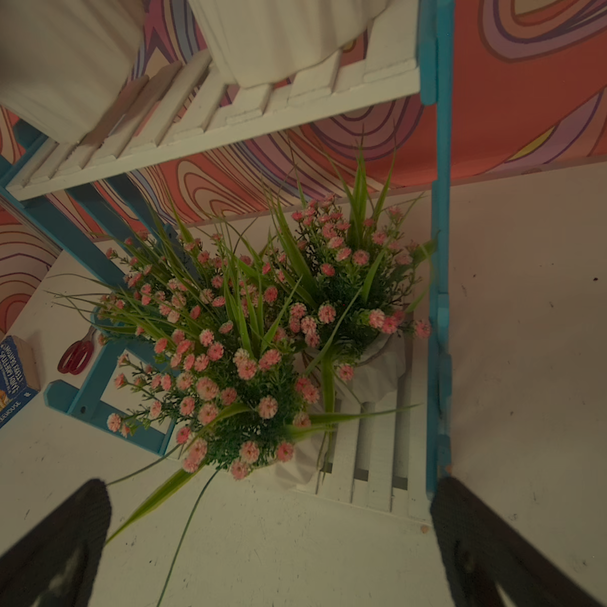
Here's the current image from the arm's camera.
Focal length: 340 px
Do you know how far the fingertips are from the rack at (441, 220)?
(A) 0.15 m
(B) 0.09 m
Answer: (A)
